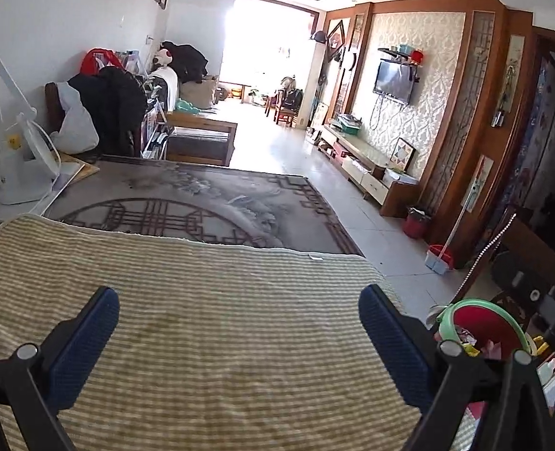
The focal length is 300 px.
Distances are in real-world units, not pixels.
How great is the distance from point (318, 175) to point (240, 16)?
3332mm

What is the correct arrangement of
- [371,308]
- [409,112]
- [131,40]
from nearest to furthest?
[371,308] → [131,40] → [409,112]

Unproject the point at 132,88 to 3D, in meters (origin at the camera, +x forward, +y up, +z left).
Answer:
(0.858, 0.476, 0.496)

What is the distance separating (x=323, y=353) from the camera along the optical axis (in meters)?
0.395

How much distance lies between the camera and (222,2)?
2864mm

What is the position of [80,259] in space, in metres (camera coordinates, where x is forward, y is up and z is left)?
(0.405, -0.062, 0.320)

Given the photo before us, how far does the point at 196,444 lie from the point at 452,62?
3.237 meters

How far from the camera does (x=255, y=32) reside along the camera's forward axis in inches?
174.24

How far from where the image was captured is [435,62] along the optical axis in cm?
244.4

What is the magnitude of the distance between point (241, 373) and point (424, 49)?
3.504 m

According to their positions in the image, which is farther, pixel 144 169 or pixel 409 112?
pixel 409 112

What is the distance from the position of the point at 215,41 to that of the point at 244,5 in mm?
1668

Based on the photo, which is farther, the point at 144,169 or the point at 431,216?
the point at 431,216

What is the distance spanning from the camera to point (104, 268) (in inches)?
16.18

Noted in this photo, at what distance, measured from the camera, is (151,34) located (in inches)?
87.09

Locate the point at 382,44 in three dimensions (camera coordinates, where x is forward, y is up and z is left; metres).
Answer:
(3.261, 2.375, -1.494)

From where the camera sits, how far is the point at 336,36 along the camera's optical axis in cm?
433.6

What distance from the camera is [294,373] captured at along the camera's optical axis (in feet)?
1.170

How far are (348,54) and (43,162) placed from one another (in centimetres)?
458.5

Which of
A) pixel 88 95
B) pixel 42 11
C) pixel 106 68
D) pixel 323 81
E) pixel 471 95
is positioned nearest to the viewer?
pixel 42 11

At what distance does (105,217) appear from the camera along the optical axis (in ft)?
1.711

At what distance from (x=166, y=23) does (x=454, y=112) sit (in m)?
3.335

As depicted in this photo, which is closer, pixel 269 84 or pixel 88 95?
pixel 88 95
